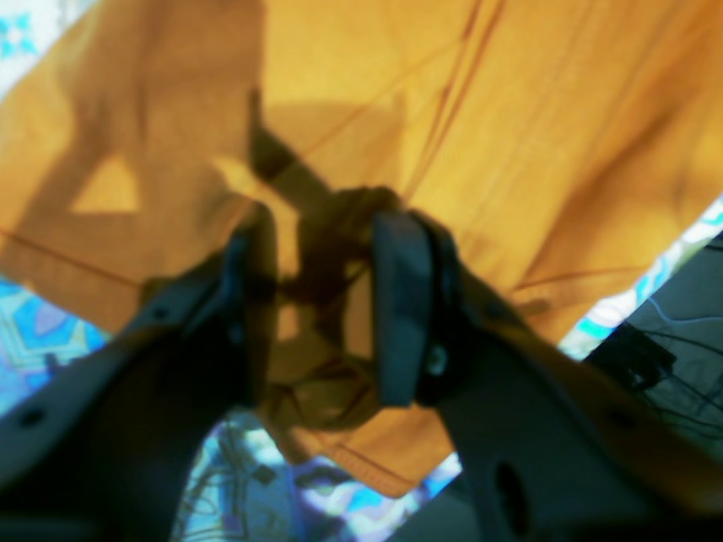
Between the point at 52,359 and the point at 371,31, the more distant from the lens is the point at 52,359.
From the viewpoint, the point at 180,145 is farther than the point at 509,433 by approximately 0.046 m.
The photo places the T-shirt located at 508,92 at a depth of 0.127 m.
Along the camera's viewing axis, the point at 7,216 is 0.124 m out.
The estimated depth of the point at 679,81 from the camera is 0.131 m.
